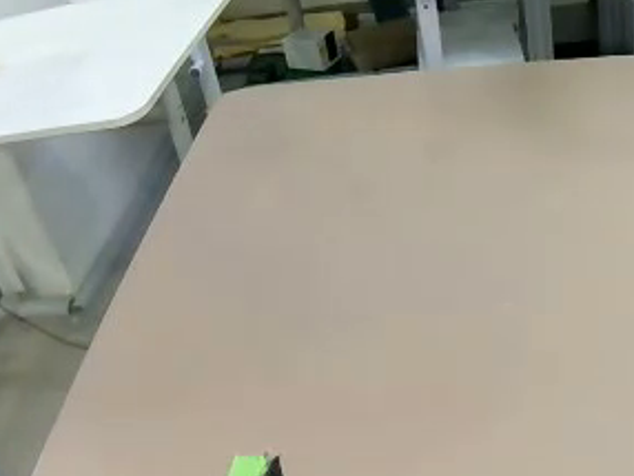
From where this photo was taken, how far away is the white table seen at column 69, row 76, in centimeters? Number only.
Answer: 133.6
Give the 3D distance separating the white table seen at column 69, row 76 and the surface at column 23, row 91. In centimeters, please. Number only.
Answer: 8.9
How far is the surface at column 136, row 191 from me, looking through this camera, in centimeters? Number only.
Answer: 289.1
